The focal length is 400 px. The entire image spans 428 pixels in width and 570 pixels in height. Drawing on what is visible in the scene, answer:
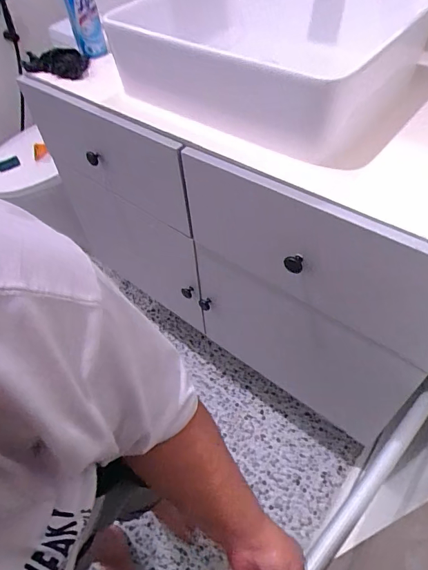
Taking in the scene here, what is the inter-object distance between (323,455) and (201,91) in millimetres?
992

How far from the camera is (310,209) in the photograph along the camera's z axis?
569mm

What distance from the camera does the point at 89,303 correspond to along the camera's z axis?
23.9 cm

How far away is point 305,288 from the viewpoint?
0.697 meters

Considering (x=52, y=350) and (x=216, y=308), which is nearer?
(x=52, y=350)

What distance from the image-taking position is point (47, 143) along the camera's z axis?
3.275 feet

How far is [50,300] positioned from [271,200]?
0.446 metres

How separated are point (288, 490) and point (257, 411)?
9.23 inches

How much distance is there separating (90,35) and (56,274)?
92.0 centimetres

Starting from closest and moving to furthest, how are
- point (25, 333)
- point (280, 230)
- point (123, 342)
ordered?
1. point (25, 333)
2. point (123, 342)
3. point (280, 230)

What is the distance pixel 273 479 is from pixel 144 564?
39.0 cm

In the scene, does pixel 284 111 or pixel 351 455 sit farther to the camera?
pixel 351 455

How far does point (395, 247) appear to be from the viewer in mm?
522

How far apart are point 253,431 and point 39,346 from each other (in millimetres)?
1102

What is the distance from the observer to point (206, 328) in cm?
105.9

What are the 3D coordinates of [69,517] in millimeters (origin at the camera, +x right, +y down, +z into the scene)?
(-101, 163, 281)

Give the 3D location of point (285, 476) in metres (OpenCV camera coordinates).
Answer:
(0.198, 0.532, 1.114)

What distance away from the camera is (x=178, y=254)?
93.0cm

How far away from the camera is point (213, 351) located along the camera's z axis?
4.483ft

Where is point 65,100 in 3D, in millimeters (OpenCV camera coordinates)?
(-315, -393, 855)

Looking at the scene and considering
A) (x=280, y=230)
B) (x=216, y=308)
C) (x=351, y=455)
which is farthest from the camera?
(x=351, y=455)

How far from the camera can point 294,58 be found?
92.2cm

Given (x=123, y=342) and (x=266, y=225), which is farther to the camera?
(x=266, y=225)
